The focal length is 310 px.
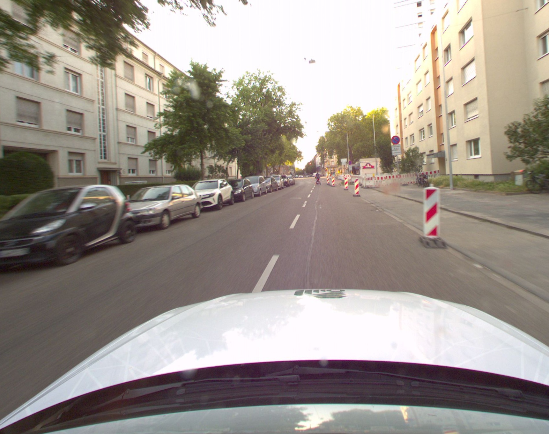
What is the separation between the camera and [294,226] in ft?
29.8

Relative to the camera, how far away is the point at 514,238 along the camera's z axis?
5918mm

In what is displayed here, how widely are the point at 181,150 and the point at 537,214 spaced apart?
2313cm

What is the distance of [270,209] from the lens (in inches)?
538

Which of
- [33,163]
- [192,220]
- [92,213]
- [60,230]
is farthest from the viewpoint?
[33,163]

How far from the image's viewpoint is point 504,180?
1670 cm

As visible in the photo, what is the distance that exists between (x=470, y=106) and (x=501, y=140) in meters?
4.32

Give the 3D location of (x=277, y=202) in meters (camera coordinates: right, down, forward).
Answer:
(0.26, -0.79, 17.05)

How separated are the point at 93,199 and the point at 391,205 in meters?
11.2

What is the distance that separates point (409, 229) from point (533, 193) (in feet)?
29.8

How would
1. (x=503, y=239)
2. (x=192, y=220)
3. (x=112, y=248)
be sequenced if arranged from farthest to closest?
(x=192, y=220), (x=112, y=248), (x=503, y=239)

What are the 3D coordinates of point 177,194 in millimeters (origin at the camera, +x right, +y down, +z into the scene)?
(-3510, -884, 12044)

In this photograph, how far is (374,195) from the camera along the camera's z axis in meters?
19.3

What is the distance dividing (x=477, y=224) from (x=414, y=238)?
7.36 ft

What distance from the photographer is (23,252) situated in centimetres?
644

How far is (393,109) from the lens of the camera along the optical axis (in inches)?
1946

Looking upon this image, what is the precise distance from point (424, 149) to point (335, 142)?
40.7 m

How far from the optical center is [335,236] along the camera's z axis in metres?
7.46

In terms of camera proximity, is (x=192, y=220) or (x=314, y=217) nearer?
(x=314, y=217)

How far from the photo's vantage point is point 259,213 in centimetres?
1239

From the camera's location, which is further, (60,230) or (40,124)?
(40,124)

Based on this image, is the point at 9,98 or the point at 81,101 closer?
the point at 9,98

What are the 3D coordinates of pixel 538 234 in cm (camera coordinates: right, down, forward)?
(558, 40, 596)
